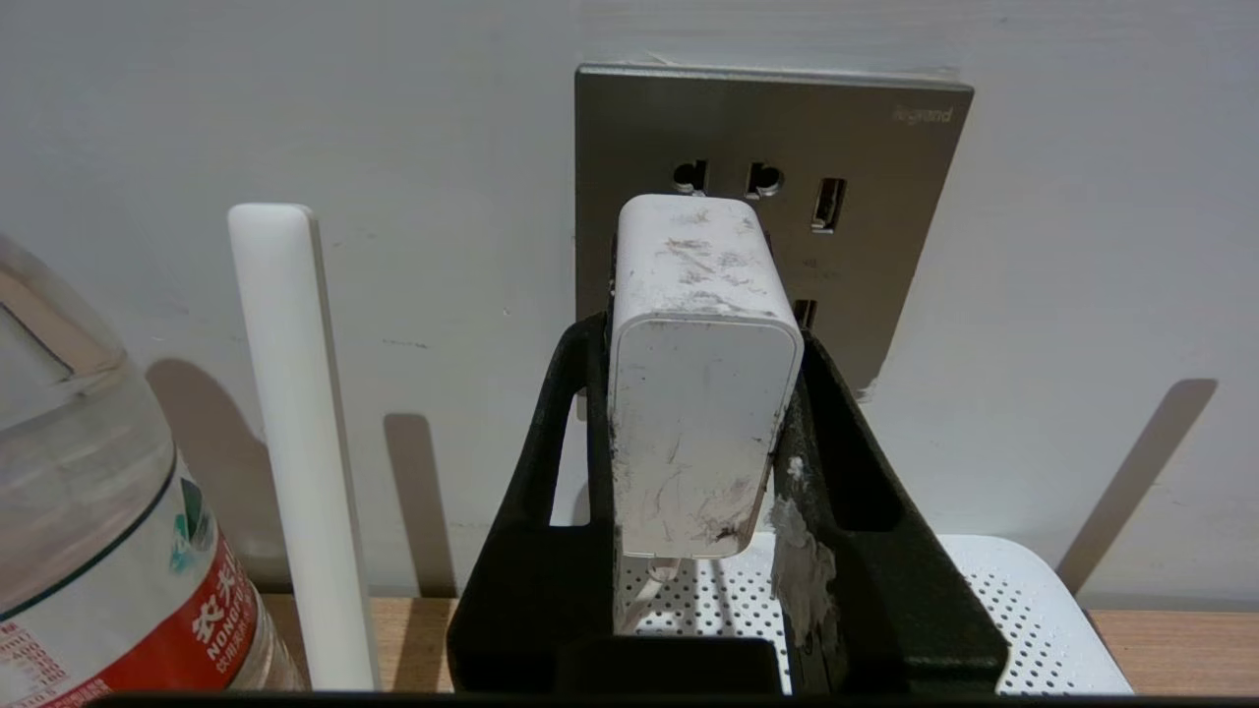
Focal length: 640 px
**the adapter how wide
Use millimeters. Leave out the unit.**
29

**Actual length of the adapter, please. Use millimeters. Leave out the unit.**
71

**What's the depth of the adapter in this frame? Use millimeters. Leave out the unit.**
100

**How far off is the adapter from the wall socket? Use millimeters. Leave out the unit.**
86

